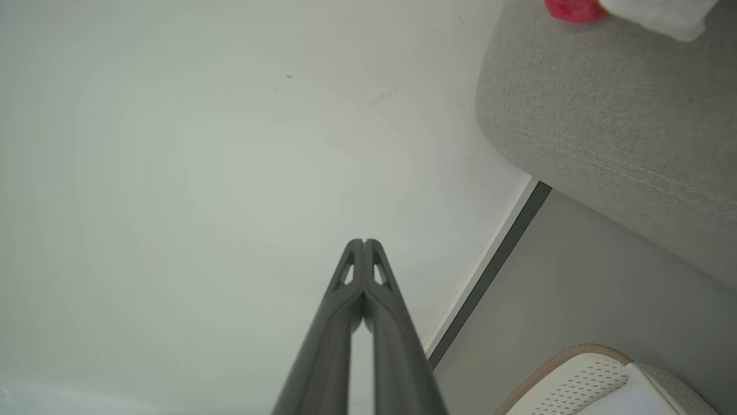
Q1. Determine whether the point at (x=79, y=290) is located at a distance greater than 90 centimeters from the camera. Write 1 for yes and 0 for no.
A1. 0

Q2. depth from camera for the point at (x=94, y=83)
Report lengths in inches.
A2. 13.6

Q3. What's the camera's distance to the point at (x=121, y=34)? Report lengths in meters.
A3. 0.332

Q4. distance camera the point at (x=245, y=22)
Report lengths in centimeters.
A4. 35.4

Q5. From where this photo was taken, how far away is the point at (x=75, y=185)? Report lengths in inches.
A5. 15.4

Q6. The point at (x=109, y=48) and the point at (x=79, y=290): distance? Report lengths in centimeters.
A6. 39.8

